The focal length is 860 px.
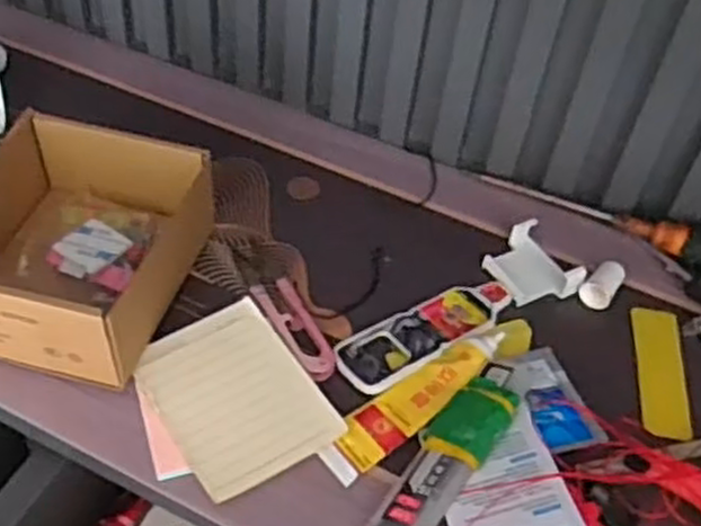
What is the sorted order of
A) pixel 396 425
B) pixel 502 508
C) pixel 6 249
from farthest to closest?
pixel 6 249 > pixel 396 425 > pixel 502 508

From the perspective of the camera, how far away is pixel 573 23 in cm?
47.2

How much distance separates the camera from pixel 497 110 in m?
0.529

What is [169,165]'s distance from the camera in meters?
0.465

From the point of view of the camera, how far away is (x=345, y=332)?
46.5cm

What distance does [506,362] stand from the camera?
0.443 metres

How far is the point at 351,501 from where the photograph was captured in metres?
0.401

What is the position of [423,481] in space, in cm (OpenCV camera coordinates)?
(3.3, 9.9, 39.0)

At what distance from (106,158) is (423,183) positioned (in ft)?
0.648

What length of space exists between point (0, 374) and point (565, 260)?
319 mm

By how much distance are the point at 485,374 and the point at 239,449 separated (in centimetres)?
12.6

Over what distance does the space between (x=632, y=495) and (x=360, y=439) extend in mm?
128

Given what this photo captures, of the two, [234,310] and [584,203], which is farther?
[584,203]

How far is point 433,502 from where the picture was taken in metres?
0.382

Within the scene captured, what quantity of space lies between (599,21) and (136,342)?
293 millimetres

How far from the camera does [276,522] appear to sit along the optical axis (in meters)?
0.390

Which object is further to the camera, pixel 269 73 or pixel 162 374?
pixel 269 73

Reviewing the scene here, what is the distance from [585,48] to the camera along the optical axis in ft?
1.575

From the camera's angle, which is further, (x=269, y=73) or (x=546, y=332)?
(x=269, y=73)

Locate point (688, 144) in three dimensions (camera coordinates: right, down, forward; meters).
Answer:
(0.187, -0.065, 0.493)

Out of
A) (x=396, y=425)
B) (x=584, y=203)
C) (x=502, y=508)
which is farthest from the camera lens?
(x=584, y=203)

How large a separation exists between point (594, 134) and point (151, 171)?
0.255m

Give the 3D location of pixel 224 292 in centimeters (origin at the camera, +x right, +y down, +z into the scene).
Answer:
(-7.0, 1.6, 47.9)
